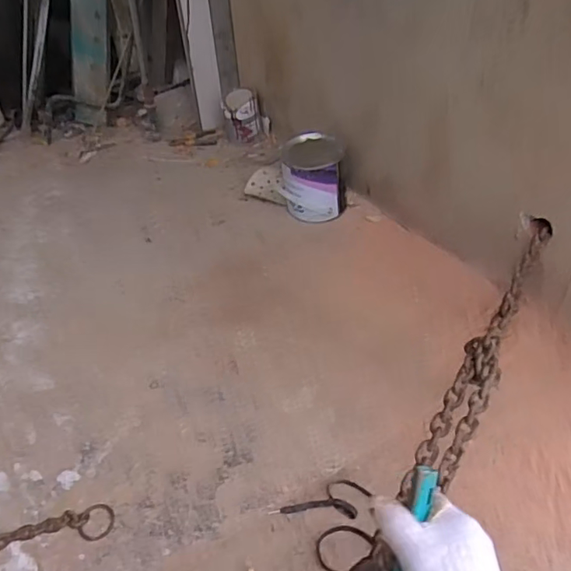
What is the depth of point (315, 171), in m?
1.218
